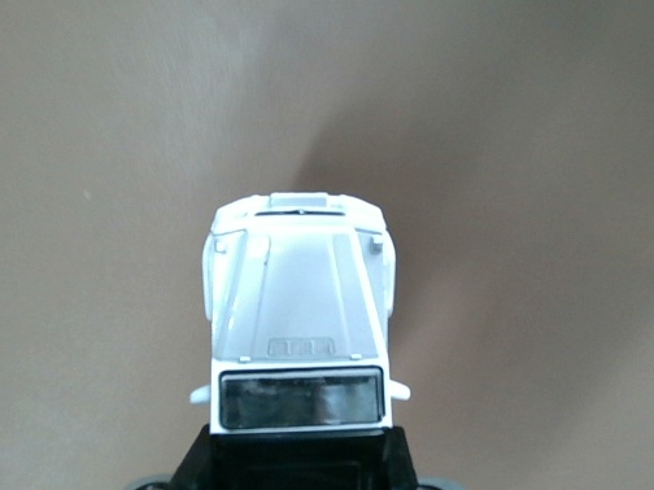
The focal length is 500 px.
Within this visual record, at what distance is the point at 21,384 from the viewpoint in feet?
0.985

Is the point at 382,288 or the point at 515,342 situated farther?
the point at 515,342

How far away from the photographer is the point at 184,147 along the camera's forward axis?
26.3cm

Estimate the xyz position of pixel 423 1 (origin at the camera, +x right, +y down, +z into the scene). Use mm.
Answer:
(47, -117, 247)

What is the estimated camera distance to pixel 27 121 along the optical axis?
0.256 metres

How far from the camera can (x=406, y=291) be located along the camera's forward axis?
292 mm

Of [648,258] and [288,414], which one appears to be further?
[648,258]

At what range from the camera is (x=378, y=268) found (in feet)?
0.428

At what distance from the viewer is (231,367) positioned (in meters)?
0.121

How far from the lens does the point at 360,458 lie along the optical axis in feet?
0.390

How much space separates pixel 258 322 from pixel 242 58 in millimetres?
170

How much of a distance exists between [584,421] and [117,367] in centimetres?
30.5

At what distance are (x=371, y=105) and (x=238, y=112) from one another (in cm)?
6.8

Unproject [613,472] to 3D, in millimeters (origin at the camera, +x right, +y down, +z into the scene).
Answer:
(205, 163, 343)

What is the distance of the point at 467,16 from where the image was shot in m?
0.250

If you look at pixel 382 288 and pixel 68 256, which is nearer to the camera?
pixel 382 288

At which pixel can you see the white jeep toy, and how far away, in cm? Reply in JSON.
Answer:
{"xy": [297, 316], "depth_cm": 12.4}

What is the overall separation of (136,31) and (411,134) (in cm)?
14.3
